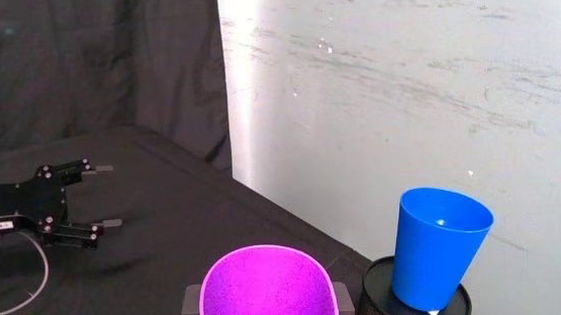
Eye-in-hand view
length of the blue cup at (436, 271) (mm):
95
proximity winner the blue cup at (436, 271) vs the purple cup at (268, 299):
purple cup
